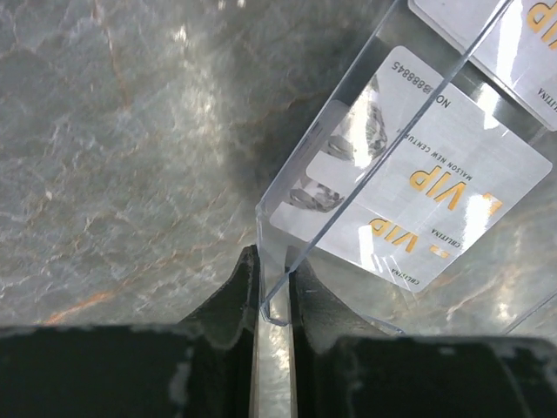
pixel x=74, y=172 depth: 17.0 centimeters.
line length pixel x=365, y=174 to pixel x=541, y=219: 11.5 centimeters.
further back: pixel x=541, y=219 or pixel x=365, y=174: Pixel x=541, y=219.
pixel x=352, y=167 to pixel x=191, y=49 dist: 7.7 centimeters.
pixel x=191, y=49 camera distance: 14.5 centimeters.
camera range gap pixel x=73, y=219 over pixel x=381, y=106: 5.1 centimeters.
